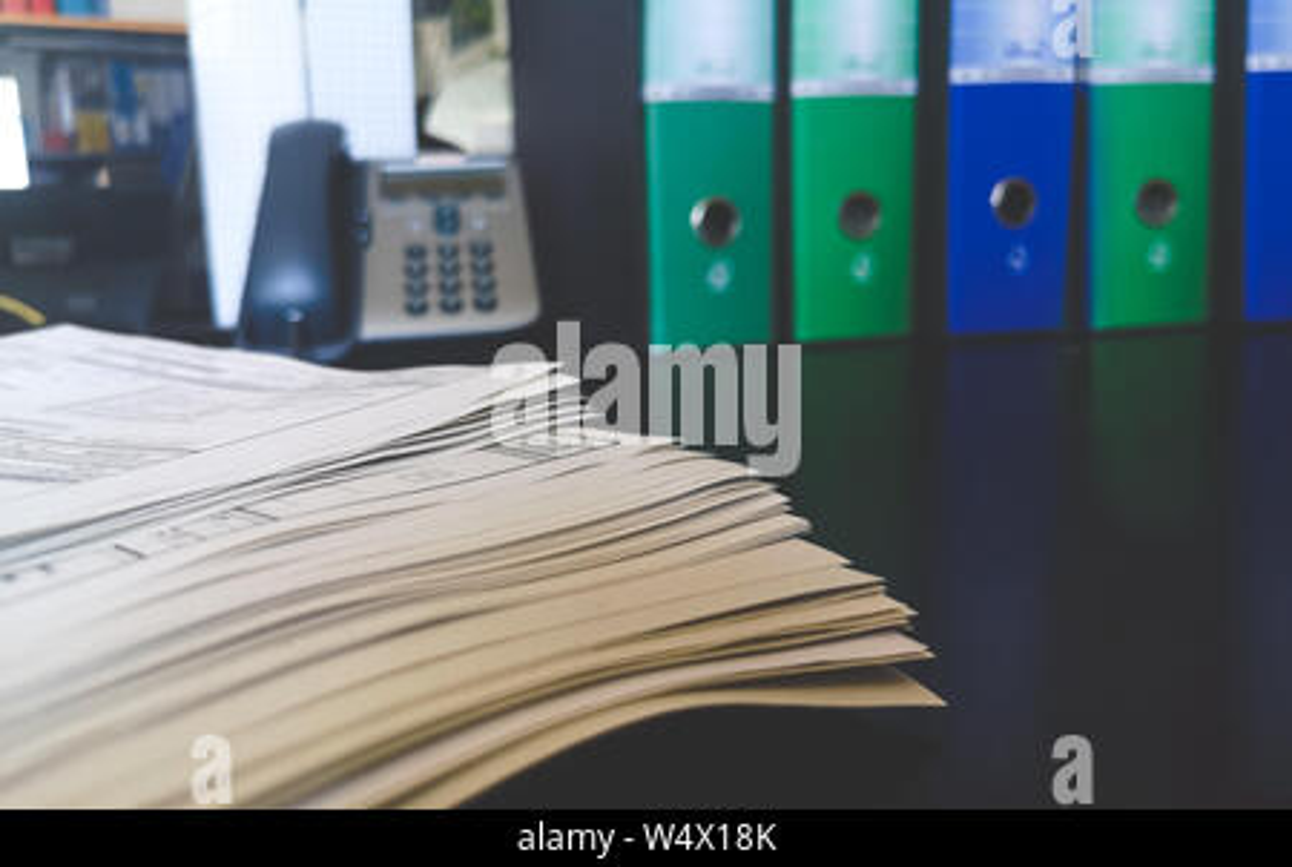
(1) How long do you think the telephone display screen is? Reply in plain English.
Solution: The maximum extent of the telephone display screen is roughly 0.09 m.
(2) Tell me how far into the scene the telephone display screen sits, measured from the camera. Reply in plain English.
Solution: The telephone display screen is at a depth of 1.35 m.
